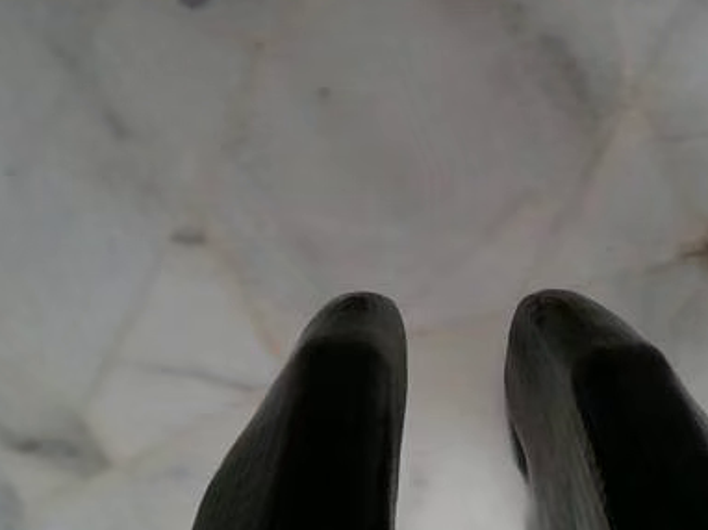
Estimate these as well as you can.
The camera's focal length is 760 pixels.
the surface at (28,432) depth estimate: 77.9 centimeters.
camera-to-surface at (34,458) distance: 77.5 centimeters.
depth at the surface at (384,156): 68.2 centimeters.
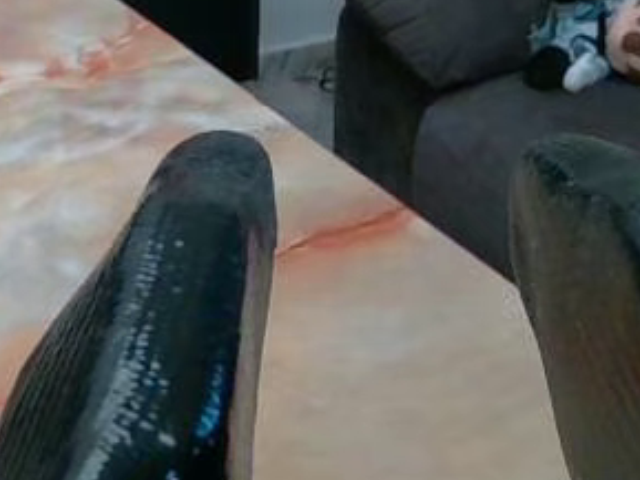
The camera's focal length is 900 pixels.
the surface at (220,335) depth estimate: 6.2 centimeters.
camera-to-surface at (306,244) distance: 26.0 centimeters.
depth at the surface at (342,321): 23.1 centimeters.
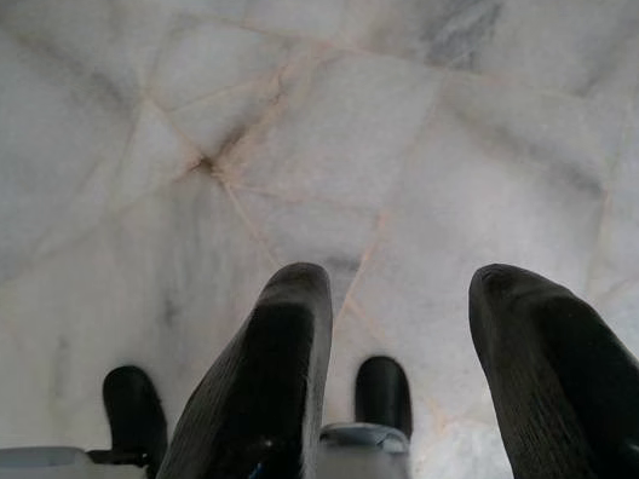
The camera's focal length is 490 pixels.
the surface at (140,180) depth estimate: 71.9 centimeters.
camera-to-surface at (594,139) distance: 67.0 centimeters.
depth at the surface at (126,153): 73.0 centimeters.
